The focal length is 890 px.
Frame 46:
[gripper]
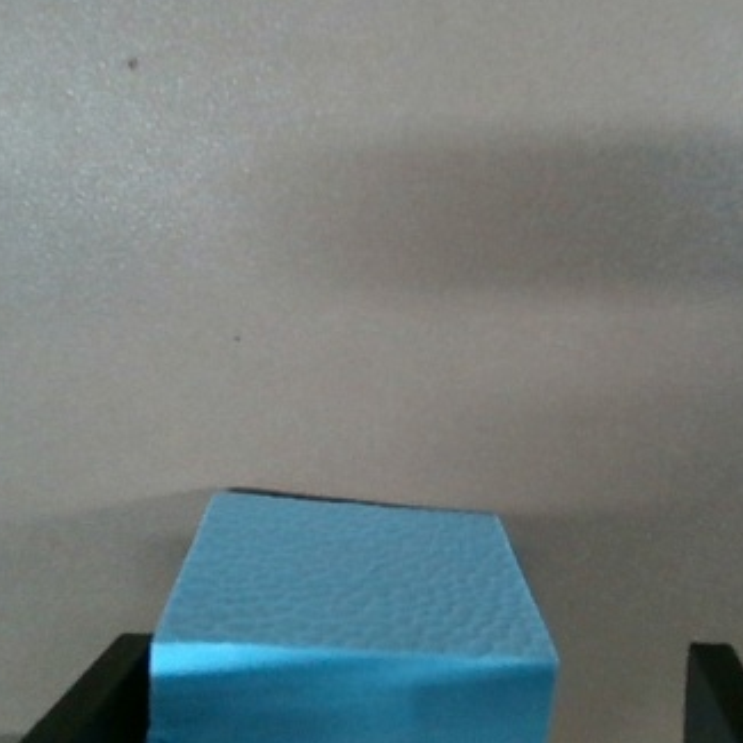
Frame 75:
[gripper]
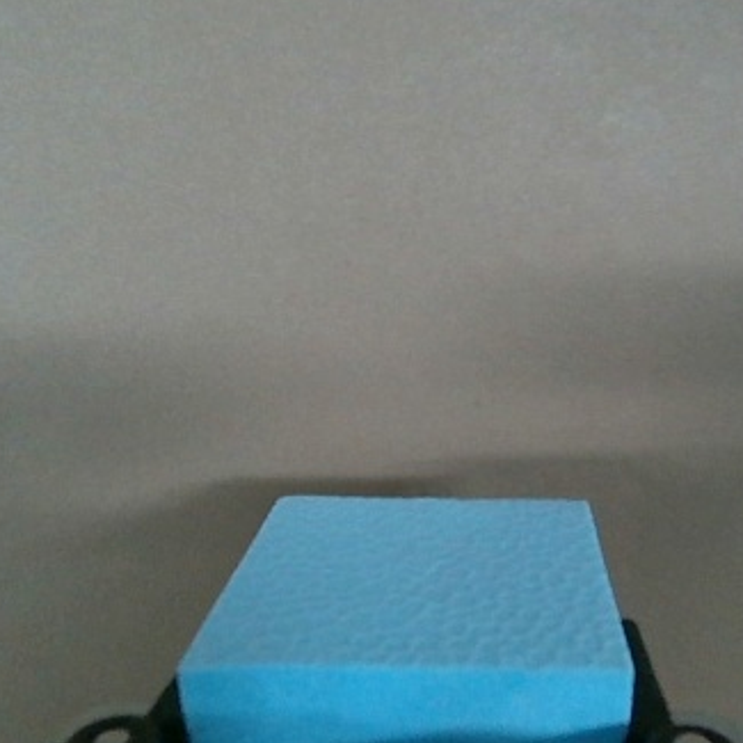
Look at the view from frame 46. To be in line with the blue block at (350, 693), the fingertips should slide 1 cm left.
